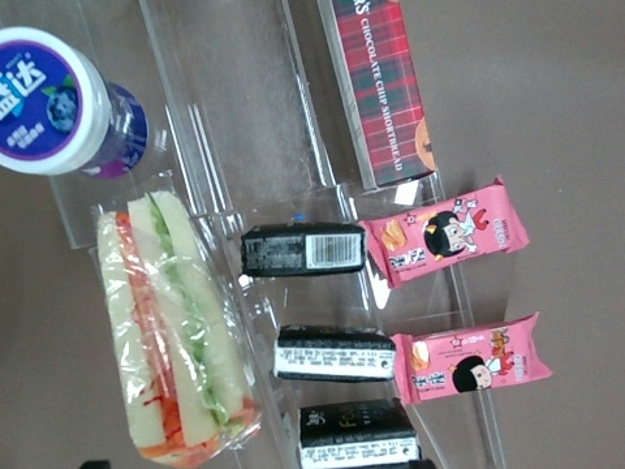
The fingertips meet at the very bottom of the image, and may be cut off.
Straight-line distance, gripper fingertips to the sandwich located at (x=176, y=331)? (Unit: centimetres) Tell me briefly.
Something like 8.3 cm.

